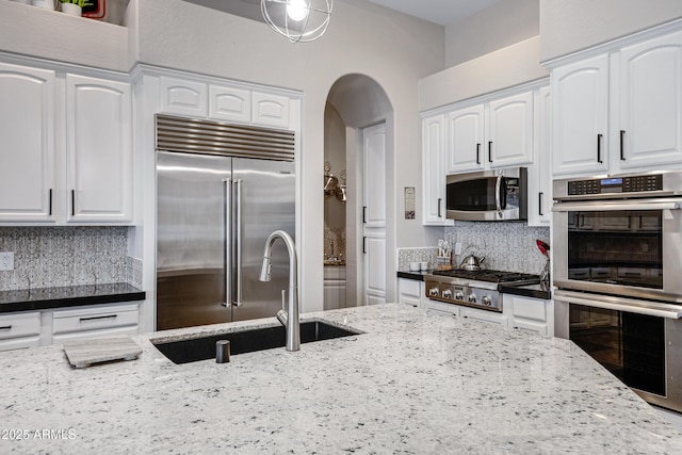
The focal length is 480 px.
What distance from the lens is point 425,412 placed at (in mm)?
1095

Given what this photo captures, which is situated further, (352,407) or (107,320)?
(107,320)

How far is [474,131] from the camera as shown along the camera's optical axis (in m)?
3.97

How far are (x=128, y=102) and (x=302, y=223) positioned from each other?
1491 millimetres

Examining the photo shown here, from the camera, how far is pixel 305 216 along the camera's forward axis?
3.78m

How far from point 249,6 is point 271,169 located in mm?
1481

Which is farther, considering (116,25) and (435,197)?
(435,197)

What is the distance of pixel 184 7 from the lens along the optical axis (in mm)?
3262

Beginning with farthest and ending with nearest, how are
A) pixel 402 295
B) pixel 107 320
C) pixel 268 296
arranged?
1. pixel 402 295
2. pixel 268 296
3. pixel 107 320

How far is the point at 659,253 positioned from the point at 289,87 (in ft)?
8.73

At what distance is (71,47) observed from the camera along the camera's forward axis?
3.08 metres

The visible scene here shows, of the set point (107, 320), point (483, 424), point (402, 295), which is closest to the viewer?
point (483, 424)

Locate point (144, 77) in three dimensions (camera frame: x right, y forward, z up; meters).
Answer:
(-1.29, 3.15, 0.98)

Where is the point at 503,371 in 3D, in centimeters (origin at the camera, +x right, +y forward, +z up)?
(47, 139, -41)

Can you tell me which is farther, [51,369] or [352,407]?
[51,369]

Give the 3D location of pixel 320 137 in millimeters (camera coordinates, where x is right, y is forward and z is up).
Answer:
(-167, 3861, 718)

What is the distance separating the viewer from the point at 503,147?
3.73 meters

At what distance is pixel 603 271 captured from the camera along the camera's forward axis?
272cm

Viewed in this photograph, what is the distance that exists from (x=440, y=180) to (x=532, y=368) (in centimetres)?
300

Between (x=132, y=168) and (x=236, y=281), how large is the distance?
105cm

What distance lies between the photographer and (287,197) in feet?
12.1

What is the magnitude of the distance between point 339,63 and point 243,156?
1.19m

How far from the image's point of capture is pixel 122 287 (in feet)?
10.9
